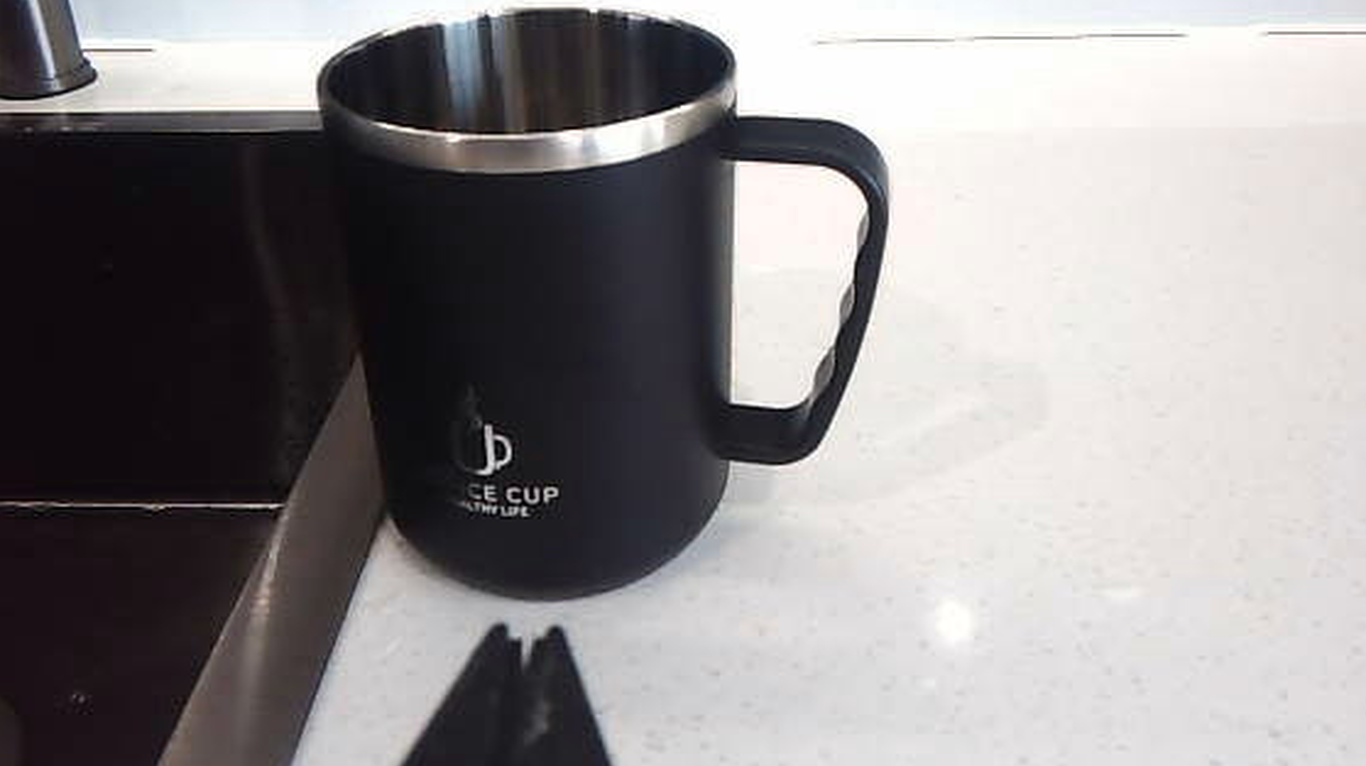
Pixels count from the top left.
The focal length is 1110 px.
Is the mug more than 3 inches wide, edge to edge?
Yep.

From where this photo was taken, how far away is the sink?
The sink sits about 21 inches away.

